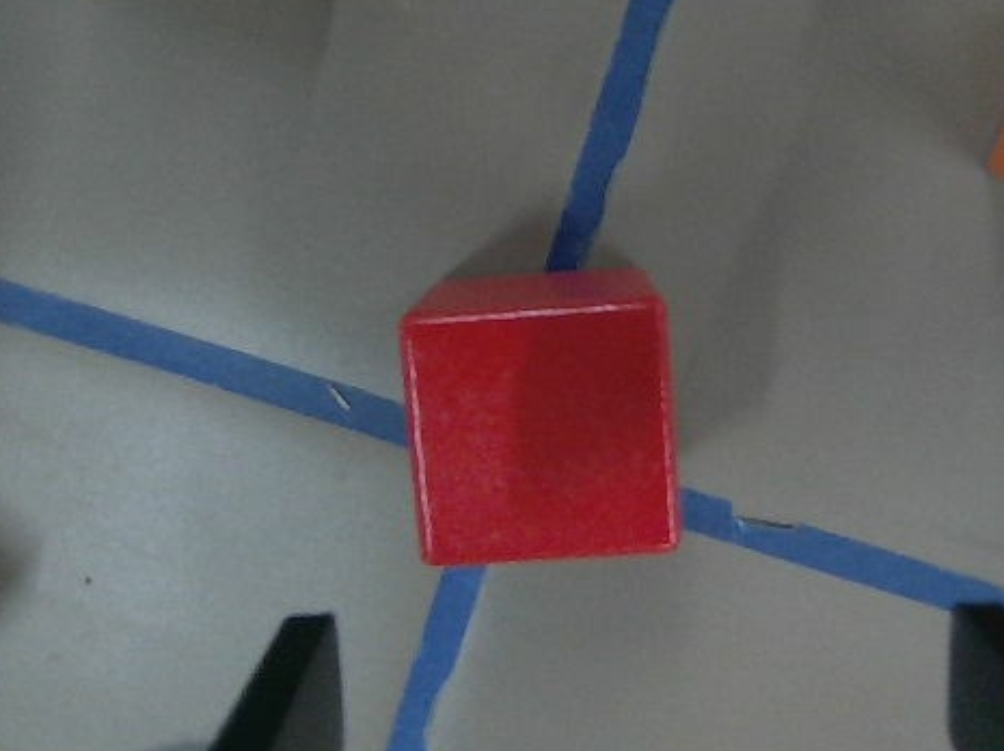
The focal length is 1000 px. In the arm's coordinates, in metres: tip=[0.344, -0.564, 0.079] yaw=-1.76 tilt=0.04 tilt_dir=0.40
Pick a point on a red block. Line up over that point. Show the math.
Red block: pixel (538, 372)
Spot straight below the gripper: (632, 575)
Gap right in the image ≈ -0.017 m
Gap up in the image ≈ 0.039 m
Image right, in the arm's axes = (cos(yaw), sin(yaw)) = (cos(-1.76), sin(-1.76)) = (-0.188, -0.982)
Image up, in the arm's axes = (-sin(yaw), cos(yaw)) = (0.982, -0.188)
Move = gap right × image right + gap up × image up = -0.017 × (-0.188, -0.982) + 0.039 × (0.982, -0.188) = (0.041, 0.009) m
New position = tip + move = (0.344, -0.564) + (0.041, 0.009) = (0.385, -0.555) m
Length of the move = √(0.041² + 0.009²) = 0.042 m
Lined up to begin with (within 0.02 m)? 0.042 ≥ 0.02, so no
